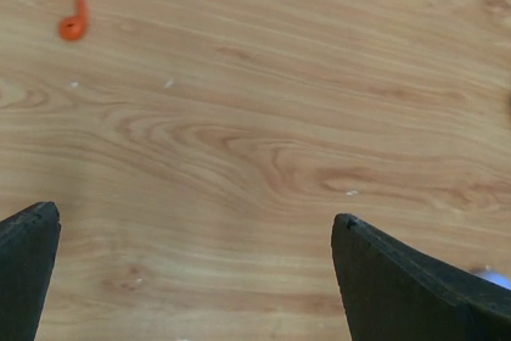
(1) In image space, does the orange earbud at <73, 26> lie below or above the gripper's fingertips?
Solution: above
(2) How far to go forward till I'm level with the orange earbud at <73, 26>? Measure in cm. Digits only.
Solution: 18.4
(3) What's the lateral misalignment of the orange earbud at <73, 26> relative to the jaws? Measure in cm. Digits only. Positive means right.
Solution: -8.2
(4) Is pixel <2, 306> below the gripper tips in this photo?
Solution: yes
